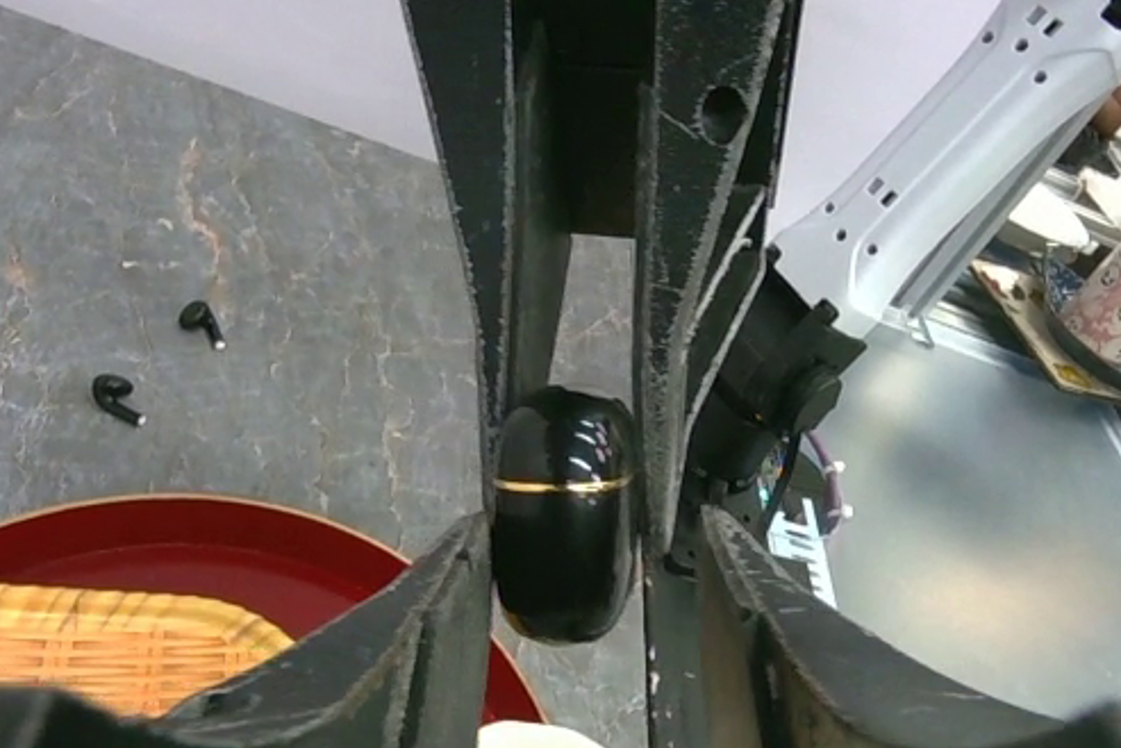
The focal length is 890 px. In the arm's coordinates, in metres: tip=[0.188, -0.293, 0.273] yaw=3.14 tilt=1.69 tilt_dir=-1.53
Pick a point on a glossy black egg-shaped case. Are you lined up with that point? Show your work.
Glossy black egg-shaped case: pixel (562, 528)
Where the gripper would land if it went straight down: (594, 527)
Offset right in the image ≈ -0.007 m
Offset up in the image ≈ -0.007 m
Image right, in the arm's axes = (cos(yaw), sin(yaw)) = (cos(3.14), sin(3.14)) = (-1.000, 0.002)
Image up, in the arm's axes = (-sin(yaw), cos(yaw)) = (-0.002, -1.000)
Move = offset right * image right + offset up * image up = -0.007 * (-1.000, 0.002) + (-0.007) * (-0.002, -1.000) = (0.007, 0.007) m
New position = tip + move = (0.188, -0.293) + (0.007, 0.007) = (0.195, -0.286) m
Length of the move = sqrt(0.007^2 + 0.007^2) = 0.010 m
Lined up (within 0.02 m)? 0.010 < 0.02, so yes
